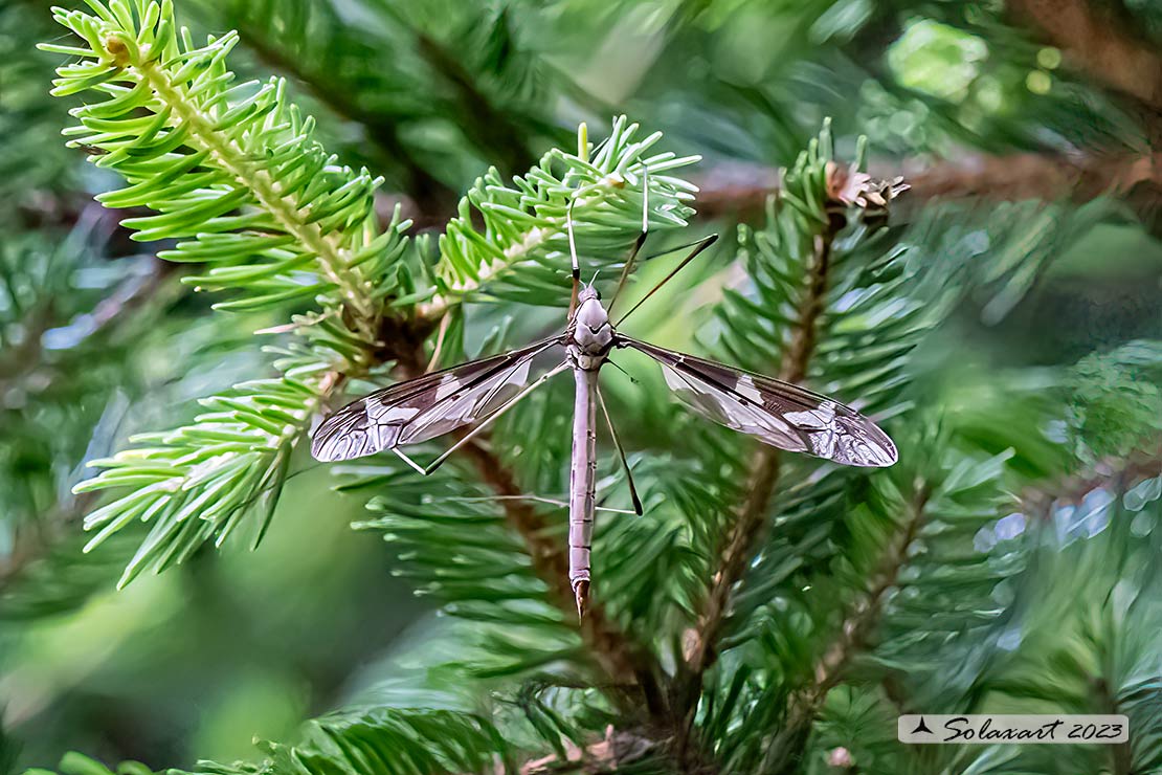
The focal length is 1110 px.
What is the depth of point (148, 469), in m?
0.093
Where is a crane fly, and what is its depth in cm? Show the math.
Position in the image: (584, 361)
Endpoints: (319, 426), (883, 432)
Span in the image = √((883 − 319)² + (432 − 426)²) = 564 px
True span ≈ 5.2 cm
Depth = focal length × true span / span in the image = 1110 × 5.2 / 564 = 10.2 cm
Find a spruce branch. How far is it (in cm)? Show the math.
Position in the image: (763, 457)
Endpoints: (689, 708), (814, 159)
Span in the image = √((814 − 689)² + (708 − 159)²) = 563 px
True span ≈ 5.3 cm
Depth = focal length × true span / span in the image = 1110 × 5.3 / 563 = 10.4 cm
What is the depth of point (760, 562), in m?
0.104
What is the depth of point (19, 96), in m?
0.143
